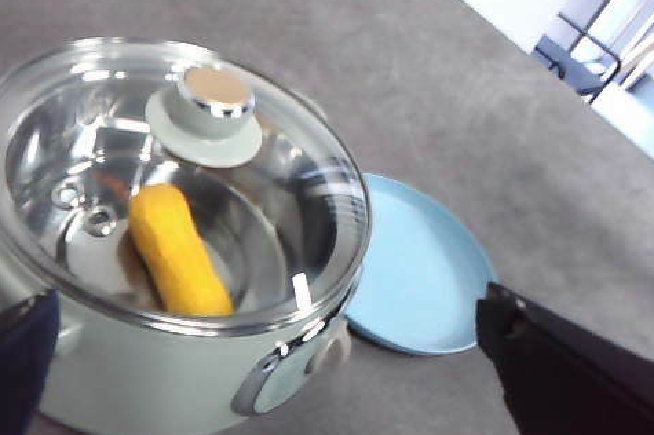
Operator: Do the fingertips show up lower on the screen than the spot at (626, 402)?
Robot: no
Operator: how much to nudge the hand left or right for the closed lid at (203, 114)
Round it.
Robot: 4 cm to the left
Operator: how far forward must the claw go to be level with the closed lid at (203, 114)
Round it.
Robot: 21 cm
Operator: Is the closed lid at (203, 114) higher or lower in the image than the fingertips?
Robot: higher
